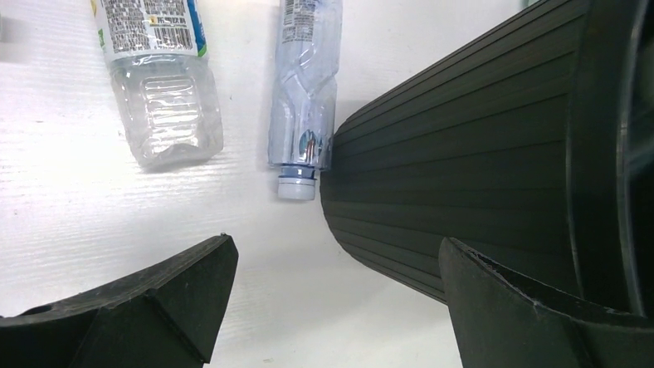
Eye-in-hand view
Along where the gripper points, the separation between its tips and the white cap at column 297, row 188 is 0.12m.
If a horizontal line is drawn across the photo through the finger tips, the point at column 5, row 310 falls below it.
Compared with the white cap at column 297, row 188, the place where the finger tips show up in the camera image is lower.
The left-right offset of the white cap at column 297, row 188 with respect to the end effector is 0.04m to the left.
